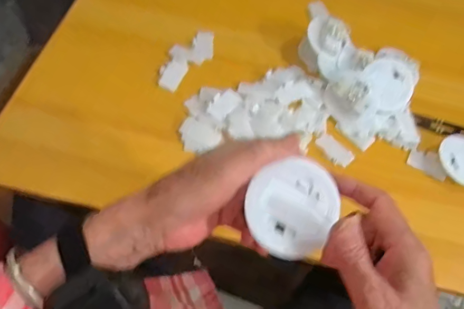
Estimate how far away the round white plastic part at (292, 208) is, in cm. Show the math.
Edges: (292, 156), (292, 260)
Physical span ≈ 7.2 cm
Span in the image = 260 - 156 = 104 px
Focal length ≈ 420 px
Depth = focal length * physical span / span in the image = 420 * 7.2 / 104 = 29.1 cm
